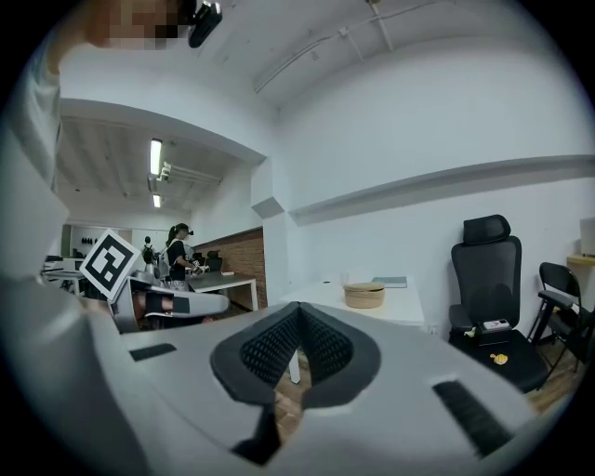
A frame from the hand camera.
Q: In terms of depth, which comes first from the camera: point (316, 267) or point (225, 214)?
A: point (316, 267)
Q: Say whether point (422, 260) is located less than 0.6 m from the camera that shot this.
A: no
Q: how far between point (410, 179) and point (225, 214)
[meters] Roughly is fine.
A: 2.9 m
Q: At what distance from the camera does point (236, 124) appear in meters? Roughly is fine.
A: 1.2 m
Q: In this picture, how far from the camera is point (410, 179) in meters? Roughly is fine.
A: 0.8 m
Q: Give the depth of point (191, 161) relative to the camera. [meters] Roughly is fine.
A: 2.6 m
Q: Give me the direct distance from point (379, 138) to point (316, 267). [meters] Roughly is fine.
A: 1.3 m
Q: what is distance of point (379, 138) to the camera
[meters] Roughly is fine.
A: 0.9 m
